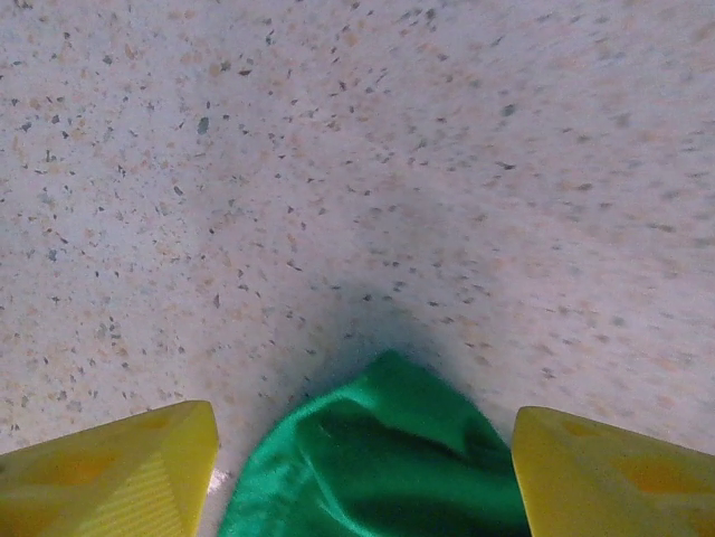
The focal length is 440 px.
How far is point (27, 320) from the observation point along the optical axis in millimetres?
151

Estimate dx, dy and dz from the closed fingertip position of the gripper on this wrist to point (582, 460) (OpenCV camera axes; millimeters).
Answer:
(34, -4, -26)

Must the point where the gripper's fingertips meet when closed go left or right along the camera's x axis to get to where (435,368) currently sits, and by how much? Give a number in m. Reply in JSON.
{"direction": "right", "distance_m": 0.024}

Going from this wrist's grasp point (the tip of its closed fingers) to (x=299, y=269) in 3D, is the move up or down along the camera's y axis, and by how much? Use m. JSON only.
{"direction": "up", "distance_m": 0.034}

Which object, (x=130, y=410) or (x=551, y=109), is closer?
(x=551, y=109)

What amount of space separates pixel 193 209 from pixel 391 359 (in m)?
0.080

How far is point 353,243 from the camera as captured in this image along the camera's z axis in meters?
0.138

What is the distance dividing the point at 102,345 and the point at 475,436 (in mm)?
128

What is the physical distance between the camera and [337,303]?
0.461 feet

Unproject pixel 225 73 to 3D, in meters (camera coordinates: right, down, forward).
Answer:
(-0.042, -0.062, 0.137)

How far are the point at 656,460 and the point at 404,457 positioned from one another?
73 mm

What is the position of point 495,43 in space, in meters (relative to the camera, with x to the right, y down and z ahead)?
(0.041, -0.067, 0.129)

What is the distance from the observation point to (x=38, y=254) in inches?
5.83

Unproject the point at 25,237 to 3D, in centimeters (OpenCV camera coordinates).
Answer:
(-11.4, -1.0, 14.8)

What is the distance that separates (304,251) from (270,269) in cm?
1.3

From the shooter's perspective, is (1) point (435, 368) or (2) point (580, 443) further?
(1) point (435, 368)

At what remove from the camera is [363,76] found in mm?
133

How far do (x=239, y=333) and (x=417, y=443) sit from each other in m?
0.066

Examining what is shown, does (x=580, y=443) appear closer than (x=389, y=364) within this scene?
Yes

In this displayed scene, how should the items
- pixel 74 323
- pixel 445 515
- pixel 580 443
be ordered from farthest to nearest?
pixel 74 323, pixel 445 515, pixel 580 443

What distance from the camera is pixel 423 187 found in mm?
135

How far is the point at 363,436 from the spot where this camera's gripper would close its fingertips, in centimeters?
4.2

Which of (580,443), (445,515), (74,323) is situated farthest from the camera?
(74,323)

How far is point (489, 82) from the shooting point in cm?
13.0

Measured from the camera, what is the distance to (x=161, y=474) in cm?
7.1

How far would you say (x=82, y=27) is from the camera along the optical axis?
0.140 metres

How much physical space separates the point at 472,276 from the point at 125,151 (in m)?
0.119
